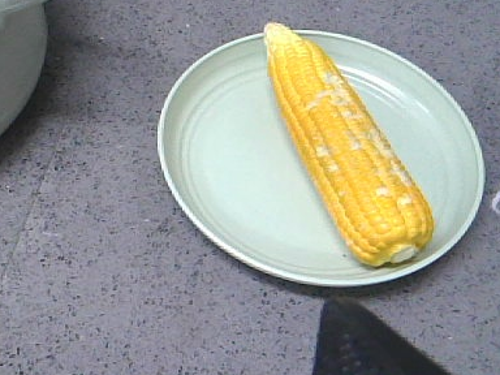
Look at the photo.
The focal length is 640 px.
Work out how far the gripper fingertips are from the green plate. Give it in inches. Reply in plain English.

The gap between the jaw tips and the green plate is about 11.5in.

Work out how far the gripper fingertips are from the plated cob. Give it in inches. Reply in plain English.

The gap between the jaw tips and the plated cob is about 10.6in.

